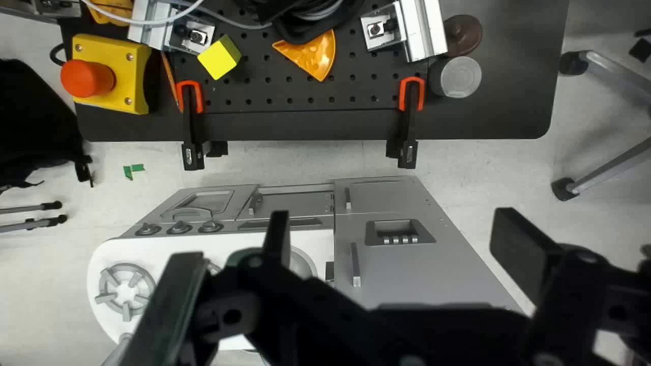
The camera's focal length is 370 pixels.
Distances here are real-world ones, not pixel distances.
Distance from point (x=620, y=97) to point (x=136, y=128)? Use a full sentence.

In the real scene, point (x=136, y=128) and point (x=620, y=97) are separated by 133.1 centimeters, point to point.

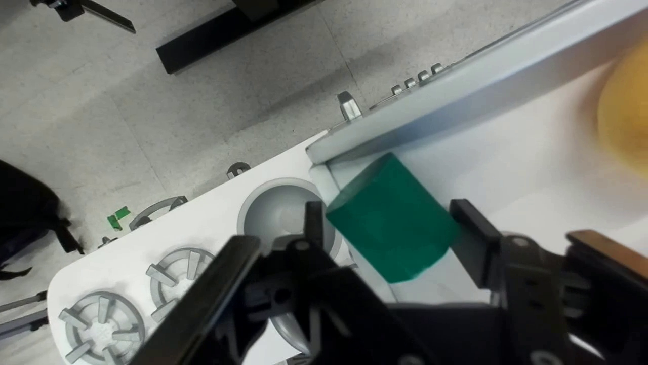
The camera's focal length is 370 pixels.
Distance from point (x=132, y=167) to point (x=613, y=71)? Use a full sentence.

In the real scene, point (x=613, y=71) and point (x=132, y=167) are separated by 111.1 centimeters, point to point.

